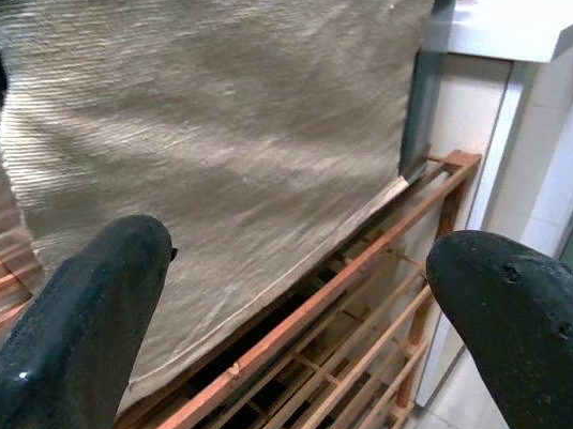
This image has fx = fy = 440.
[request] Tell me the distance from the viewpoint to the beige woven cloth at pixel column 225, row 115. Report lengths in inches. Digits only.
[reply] 8
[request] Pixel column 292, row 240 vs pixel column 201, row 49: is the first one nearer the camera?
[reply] no
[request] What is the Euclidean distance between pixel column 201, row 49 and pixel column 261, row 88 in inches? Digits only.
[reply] 2
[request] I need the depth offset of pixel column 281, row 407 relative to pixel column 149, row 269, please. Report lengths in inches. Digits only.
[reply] 15
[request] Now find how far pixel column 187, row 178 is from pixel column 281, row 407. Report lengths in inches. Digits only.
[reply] 14
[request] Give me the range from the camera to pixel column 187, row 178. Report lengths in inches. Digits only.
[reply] 8
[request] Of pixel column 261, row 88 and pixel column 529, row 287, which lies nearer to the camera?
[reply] pixel column 529, row 287
